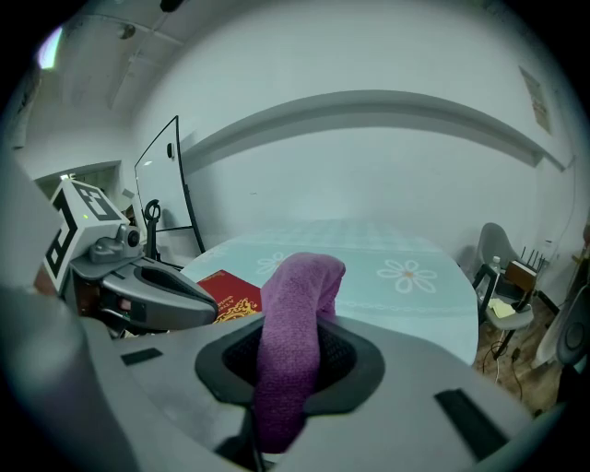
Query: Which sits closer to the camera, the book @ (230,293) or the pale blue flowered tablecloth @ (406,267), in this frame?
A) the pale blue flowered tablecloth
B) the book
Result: B
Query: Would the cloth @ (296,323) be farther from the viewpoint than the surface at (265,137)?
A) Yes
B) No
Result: B
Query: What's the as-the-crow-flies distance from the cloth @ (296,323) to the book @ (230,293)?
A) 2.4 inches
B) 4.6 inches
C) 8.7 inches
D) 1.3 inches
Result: C
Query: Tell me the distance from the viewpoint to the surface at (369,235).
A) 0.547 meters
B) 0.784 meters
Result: A
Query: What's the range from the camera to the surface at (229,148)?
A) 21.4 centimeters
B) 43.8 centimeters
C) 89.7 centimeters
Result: C
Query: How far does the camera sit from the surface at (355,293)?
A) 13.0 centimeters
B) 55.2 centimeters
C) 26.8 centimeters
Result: C
